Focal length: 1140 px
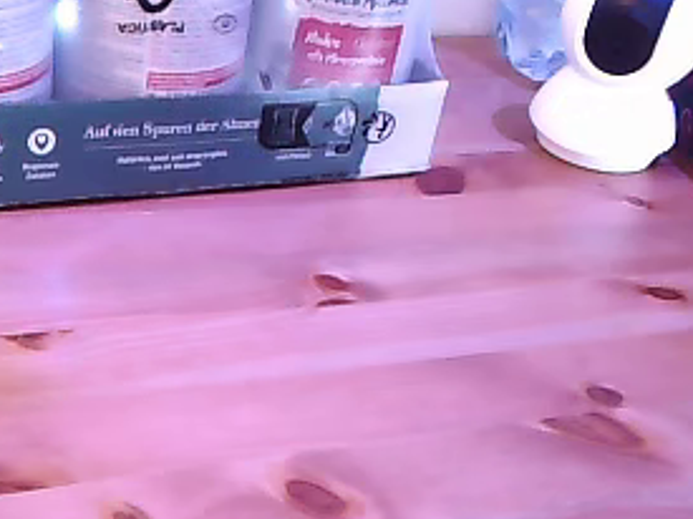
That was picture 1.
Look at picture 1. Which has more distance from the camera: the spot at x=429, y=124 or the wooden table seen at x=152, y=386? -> The spot at x=429, y=124.
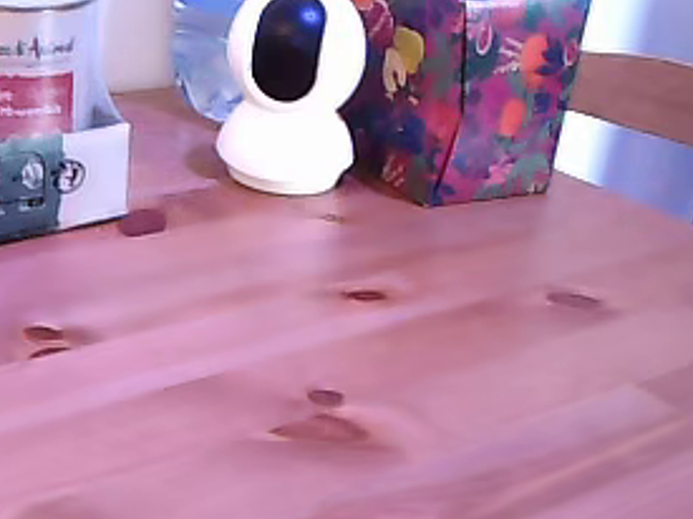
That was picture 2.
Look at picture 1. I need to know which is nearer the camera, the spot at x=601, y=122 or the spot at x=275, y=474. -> The spot at x=275, y=474.
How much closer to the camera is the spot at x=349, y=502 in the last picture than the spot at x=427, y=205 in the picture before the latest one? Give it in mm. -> 201 millimetres.
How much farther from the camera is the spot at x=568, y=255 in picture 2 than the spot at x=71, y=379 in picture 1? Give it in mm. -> 226 millimetres.
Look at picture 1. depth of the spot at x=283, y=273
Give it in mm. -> Approximately 529 millimetres.
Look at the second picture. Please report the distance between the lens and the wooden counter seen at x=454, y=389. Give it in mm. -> Approximately 503 millimetres.
